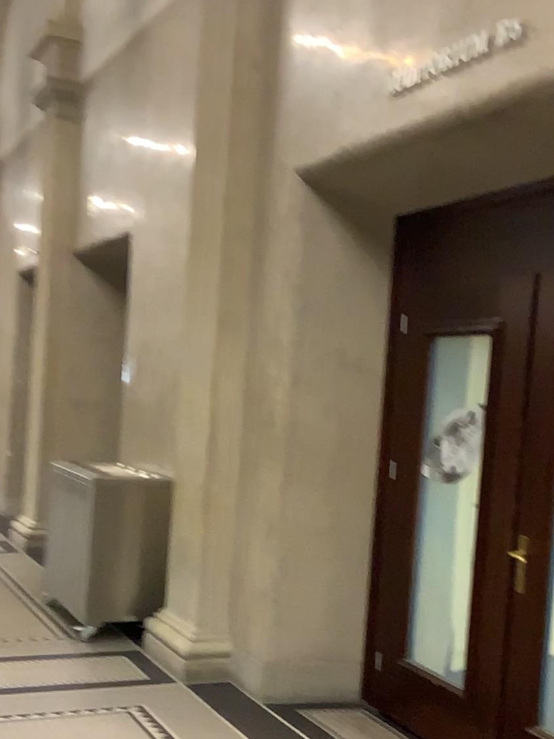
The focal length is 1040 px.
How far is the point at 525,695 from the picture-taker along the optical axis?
13.9ft

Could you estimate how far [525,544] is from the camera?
4.24 meters

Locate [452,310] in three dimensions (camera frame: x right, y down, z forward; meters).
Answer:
(0.83, -0.28, 4.94)

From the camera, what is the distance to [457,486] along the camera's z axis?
482 cm

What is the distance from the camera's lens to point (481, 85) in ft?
12.8

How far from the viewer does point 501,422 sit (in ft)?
14.6

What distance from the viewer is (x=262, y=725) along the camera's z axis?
4870 mm

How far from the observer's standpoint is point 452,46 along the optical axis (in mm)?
4145

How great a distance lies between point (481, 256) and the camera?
4782 mm

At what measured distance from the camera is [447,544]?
15.9 ft
